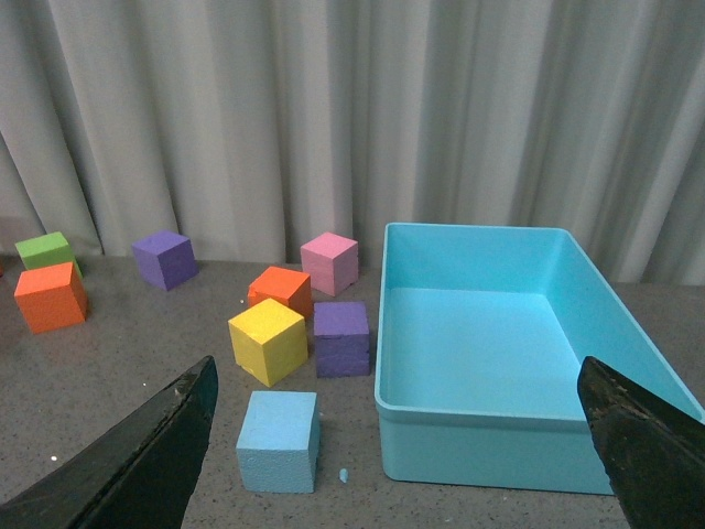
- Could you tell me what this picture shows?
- Colourful blocks are scattered on a speckled grey surface beside an open light blue bin, with a grey curtain behind and two dark gripper fingers in the foreground.
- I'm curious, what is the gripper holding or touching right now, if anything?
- The gripper isn't holding or touching anything.
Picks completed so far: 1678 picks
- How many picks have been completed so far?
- 1678 picks
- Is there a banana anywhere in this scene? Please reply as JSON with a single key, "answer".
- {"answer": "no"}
- For the log: distance between the purple block near (x=344, y=337) and the smooth blue block near (x=279, y=440)? Roughly is fine.
- about 5 in
